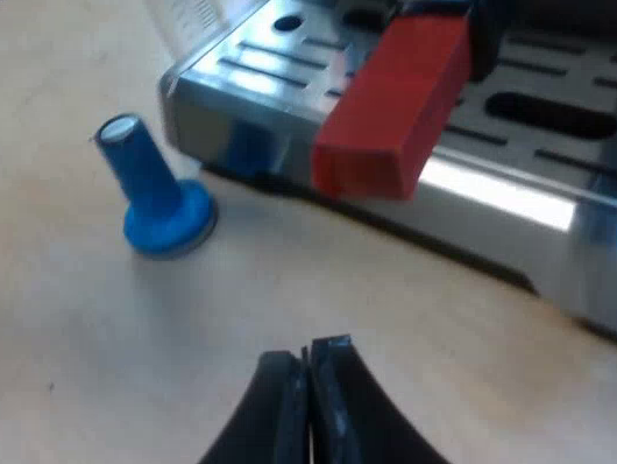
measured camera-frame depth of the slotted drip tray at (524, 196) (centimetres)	27
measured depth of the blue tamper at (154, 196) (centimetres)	36
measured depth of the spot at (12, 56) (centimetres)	60
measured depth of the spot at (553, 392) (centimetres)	27
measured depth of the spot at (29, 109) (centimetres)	53
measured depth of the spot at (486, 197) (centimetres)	28
